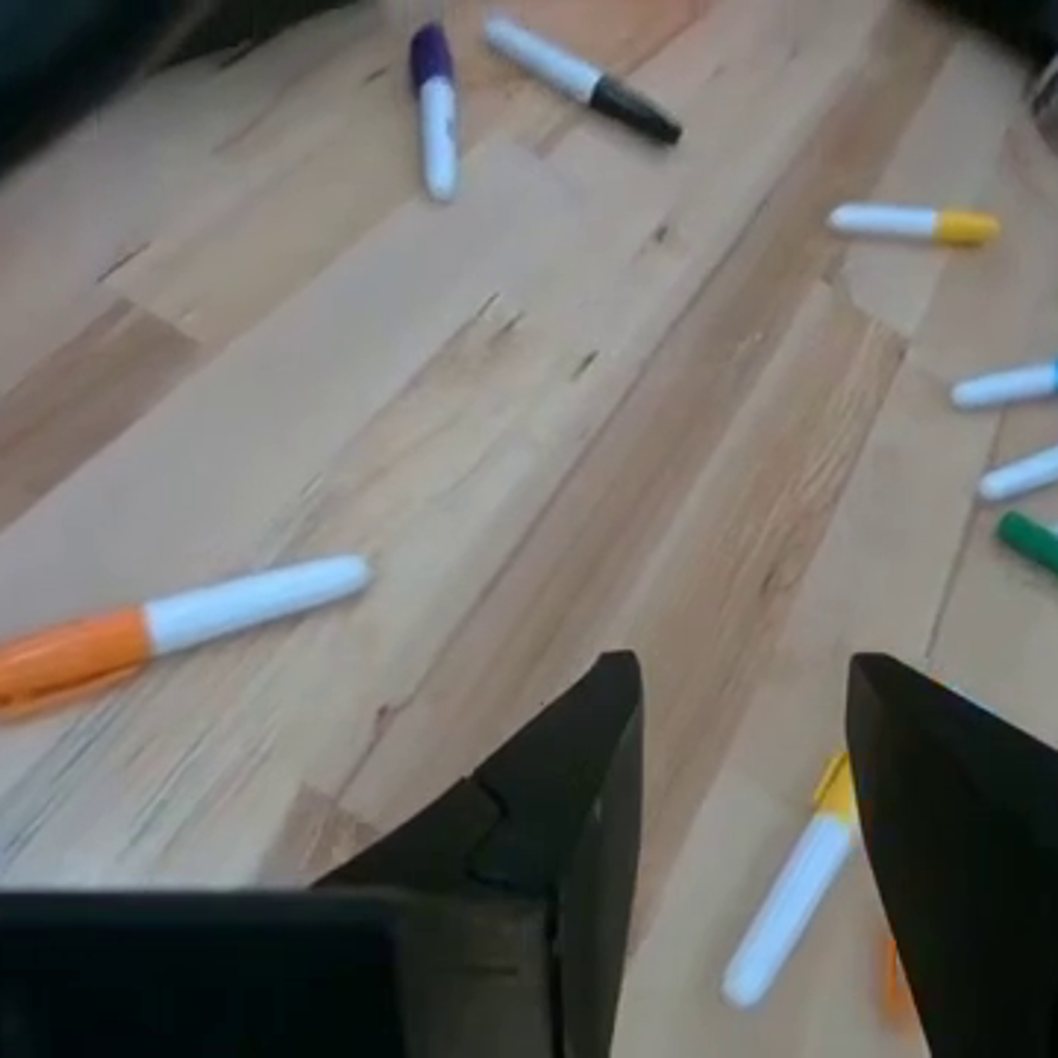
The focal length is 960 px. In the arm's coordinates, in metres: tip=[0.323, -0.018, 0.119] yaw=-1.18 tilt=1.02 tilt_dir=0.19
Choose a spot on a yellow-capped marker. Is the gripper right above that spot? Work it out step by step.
Yellow-capped marker: at (794, 880)
Going straight down, the gripper lands at: (528, 959)
Error right in the picture ≈ 0.063 m
Error up in the picture ≈ 0.021 m
Picture right, in the arm's axes = (cos(yaw), sin(yaw)) = (cos(-1.18), sin(-1.18)) = (0.381, -0.925)
Picture up, in the arm's axes = (-sin(yaw), cos(yaw)) = (0.925, 0.381)
Move = error right × picture right + error up × picture up = 0.063 × (0.381, -0.925) + 0.021 × (0.925, 0.381) = (0.043, -0.050) m
Target = tip + move = (0.323, -0.018) + (0.043, -0.050) = (0.366, -0.068) m
Length of the move = √(0.043² + (-0.050)²) = 0.066 m
Lined up (within 0.02 m)? 0.066 ≥ 0.02, so no
